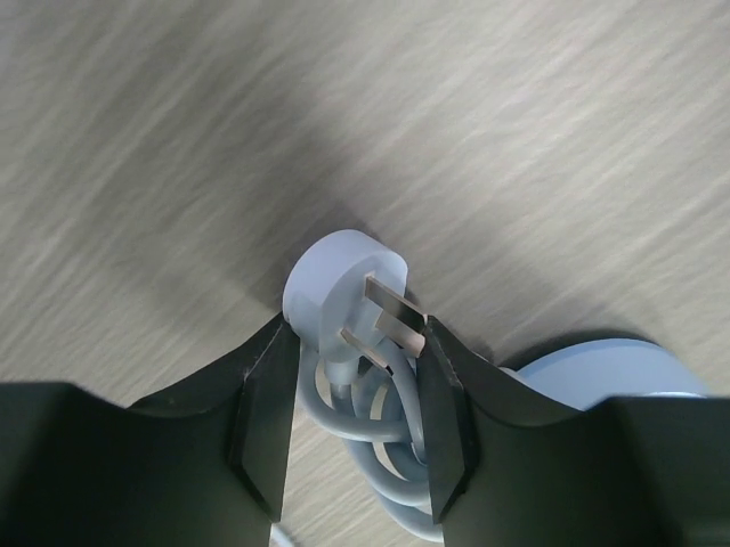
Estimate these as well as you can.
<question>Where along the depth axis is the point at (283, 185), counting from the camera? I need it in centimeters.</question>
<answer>Looks like 13.1 cm.</answer>
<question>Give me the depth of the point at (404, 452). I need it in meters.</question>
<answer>0.137 m, roughly.</answer>
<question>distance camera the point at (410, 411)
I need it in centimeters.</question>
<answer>It's about 13.1 cm away.</answer>
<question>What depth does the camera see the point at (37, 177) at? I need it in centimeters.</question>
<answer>12.3 cm.</answer>
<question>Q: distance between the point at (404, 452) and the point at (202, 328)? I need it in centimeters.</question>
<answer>~7.8 cm</answer>
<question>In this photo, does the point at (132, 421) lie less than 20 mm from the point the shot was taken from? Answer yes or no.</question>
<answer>No.</answer>
